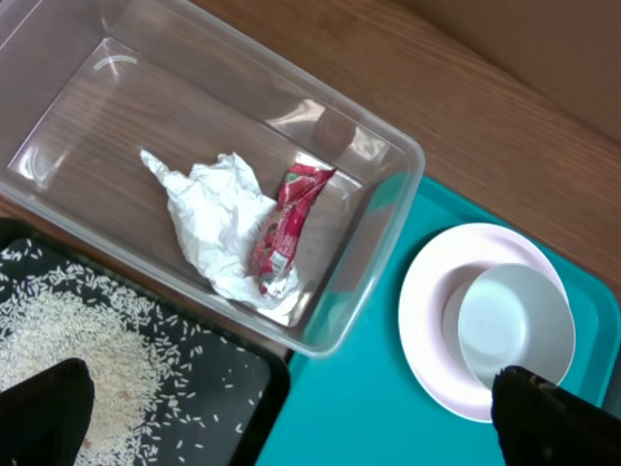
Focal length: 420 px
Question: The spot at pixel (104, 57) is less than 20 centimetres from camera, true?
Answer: no

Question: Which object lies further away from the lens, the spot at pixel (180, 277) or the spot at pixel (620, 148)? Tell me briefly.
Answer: The spot at pixel (620, 148).

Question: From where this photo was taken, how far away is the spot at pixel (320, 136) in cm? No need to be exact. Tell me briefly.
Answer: 38 centimetres, roughly.

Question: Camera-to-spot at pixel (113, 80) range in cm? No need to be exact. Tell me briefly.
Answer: Somewhere near 38 centimetres.

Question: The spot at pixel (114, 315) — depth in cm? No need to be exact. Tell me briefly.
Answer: 35 centimetres or so.

